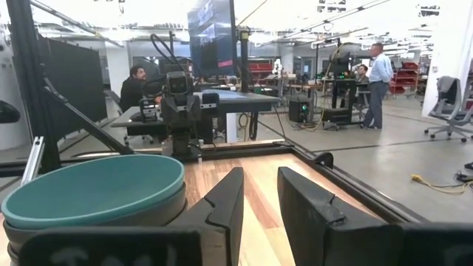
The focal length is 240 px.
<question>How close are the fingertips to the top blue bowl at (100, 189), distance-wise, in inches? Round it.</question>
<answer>10 inches</answer>
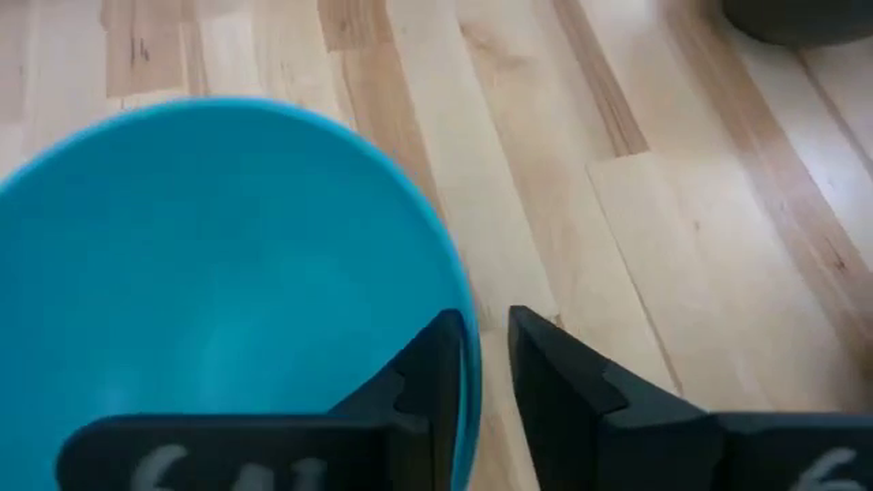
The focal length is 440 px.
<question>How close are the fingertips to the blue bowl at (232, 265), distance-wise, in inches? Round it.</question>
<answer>4 inches</answer>
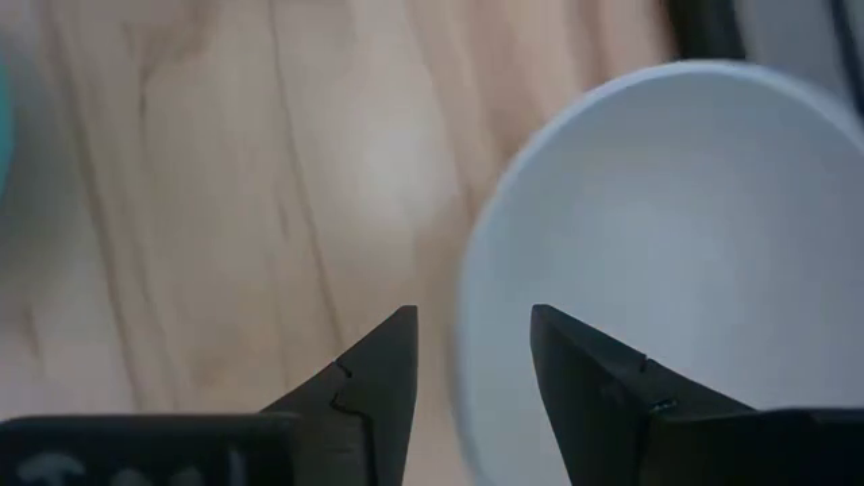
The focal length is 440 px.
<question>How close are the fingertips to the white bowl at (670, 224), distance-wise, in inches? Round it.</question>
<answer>5 inches</answer>
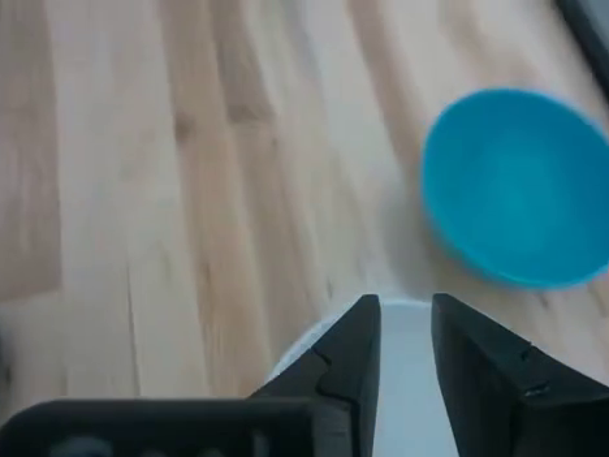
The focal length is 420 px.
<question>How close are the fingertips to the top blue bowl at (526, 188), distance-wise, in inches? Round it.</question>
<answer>10 inches</answer>
